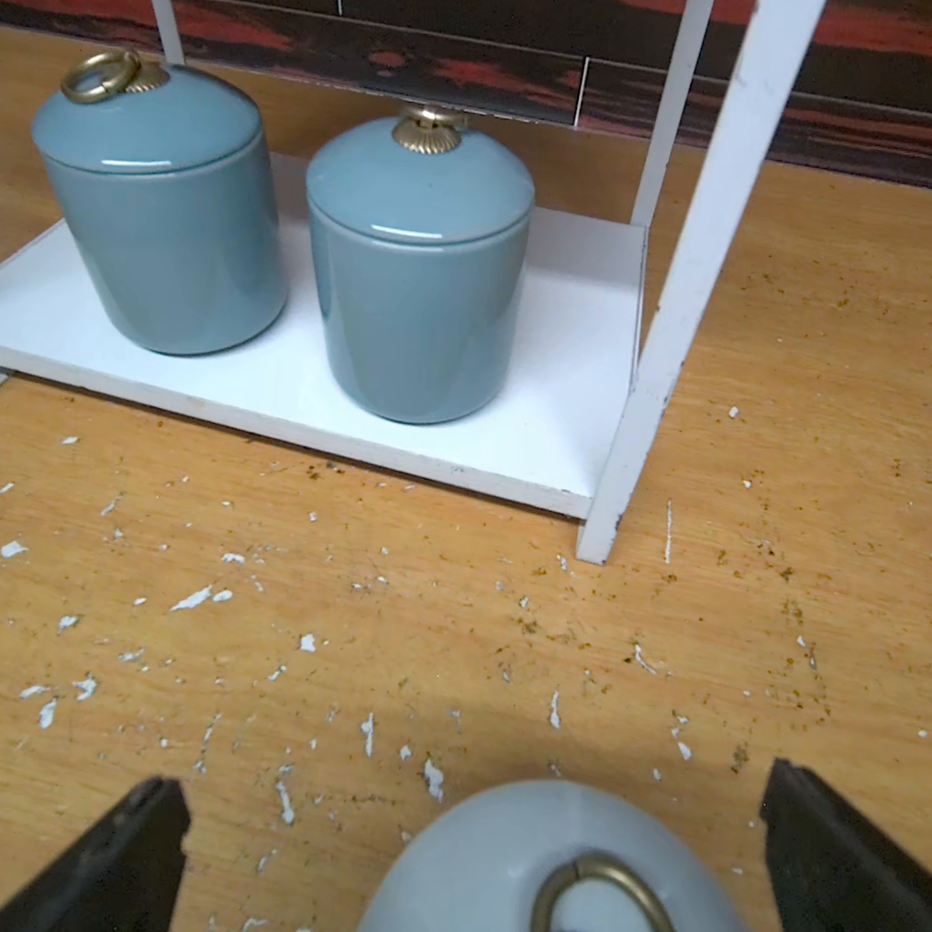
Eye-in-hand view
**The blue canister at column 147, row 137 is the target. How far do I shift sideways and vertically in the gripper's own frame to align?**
10.6 cm to the left, then 8.5 cm up.

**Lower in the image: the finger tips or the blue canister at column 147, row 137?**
The finger tips.

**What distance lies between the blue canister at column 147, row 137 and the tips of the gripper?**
21.2 cm.

